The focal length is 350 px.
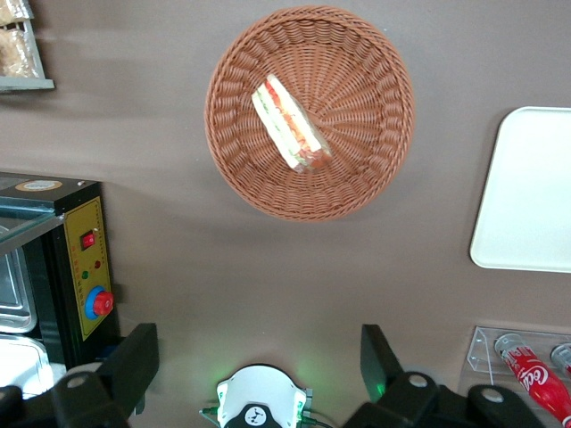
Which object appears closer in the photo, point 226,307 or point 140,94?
point 140,94

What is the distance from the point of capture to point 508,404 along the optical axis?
9.2cm

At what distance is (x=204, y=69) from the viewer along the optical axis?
52.1cm

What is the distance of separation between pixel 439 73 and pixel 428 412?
0.519 meters

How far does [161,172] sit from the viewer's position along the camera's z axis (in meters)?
0.583

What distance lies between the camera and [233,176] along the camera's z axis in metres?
0.523

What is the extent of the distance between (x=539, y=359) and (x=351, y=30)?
63.2 cm

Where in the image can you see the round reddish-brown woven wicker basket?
(310, 112)

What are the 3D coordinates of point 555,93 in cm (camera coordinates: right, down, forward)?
(38.7, -18.2, 49.8)

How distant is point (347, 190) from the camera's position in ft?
1.770

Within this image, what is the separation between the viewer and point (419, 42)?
488mm

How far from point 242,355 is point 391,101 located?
55.3 centimetres

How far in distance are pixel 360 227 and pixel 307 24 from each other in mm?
321

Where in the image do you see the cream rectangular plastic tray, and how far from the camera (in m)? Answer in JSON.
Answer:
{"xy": [528, 191], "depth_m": 0.549}

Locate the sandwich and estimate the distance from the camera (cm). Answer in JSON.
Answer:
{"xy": [291, 134], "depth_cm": 43.8}

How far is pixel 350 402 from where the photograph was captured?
2.408 feet

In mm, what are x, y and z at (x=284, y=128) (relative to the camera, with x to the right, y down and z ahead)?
(-5, -116, 446)

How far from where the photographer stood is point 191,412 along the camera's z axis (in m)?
0.776

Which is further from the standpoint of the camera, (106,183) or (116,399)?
(106,183)

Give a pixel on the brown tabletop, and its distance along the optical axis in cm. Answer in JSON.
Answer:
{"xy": [267, 267], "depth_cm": 63.2}
